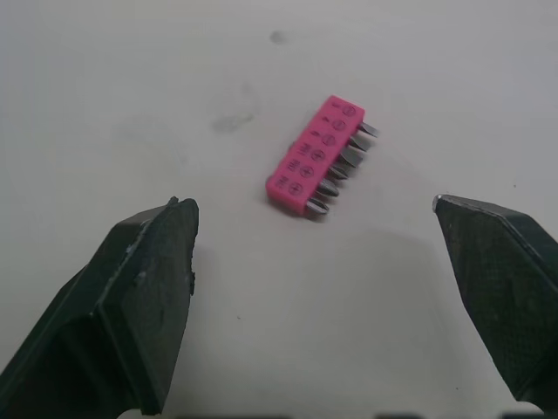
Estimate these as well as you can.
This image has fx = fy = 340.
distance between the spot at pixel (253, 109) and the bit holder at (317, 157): 0.051 meters
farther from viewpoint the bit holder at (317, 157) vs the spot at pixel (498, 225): The bit holder at (317, 157)
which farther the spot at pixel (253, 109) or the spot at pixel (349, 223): The spot at pixel (253, 109)
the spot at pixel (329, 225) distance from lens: 0.130 meters
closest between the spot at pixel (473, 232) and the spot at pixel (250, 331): The spot at pixel (473, 232)
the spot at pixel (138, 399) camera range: 0.061 meters
